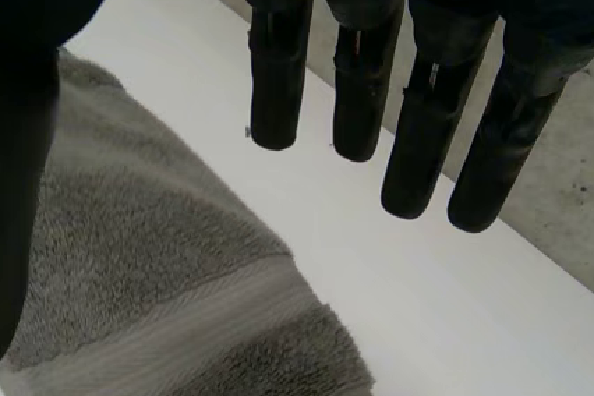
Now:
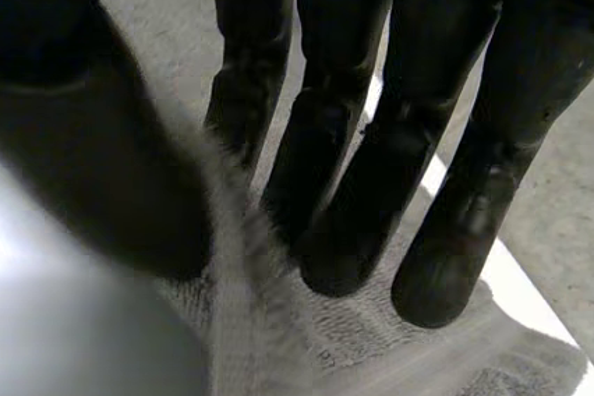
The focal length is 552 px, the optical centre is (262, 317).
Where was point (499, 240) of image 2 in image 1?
hidden
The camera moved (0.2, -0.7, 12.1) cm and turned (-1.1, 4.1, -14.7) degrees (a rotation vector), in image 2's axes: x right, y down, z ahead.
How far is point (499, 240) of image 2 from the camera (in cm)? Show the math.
Same point in image 1: hidden, so can't triangulate
Depth ≈ 55.3 cm
